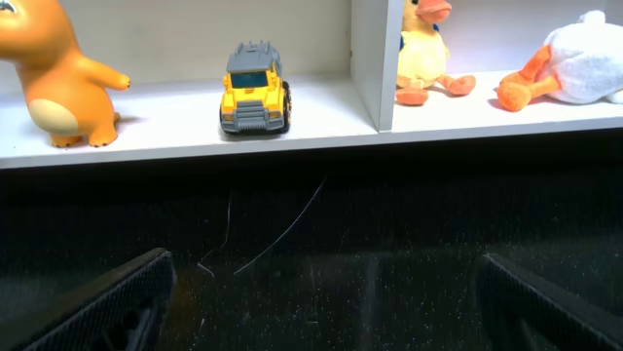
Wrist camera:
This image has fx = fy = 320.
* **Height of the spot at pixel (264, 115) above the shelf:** 2.8cm
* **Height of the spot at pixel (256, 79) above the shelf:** 5.4cm
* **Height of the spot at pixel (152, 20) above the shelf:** 8.0cm
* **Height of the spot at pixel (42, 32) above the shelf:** 10.3cm
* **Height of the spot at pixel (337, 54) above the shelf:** 2.2cm
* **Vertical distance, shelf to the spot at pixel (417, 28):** 6.8cm
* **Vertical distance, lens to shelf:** 14.3cm
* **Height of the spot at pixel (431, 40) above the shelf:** 5.6cm
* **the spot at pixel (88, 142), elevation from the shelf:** 0.0cm
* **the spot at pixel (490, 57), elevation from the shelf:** 1.8cm
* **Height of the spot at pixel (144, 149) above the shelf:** 0.0cm
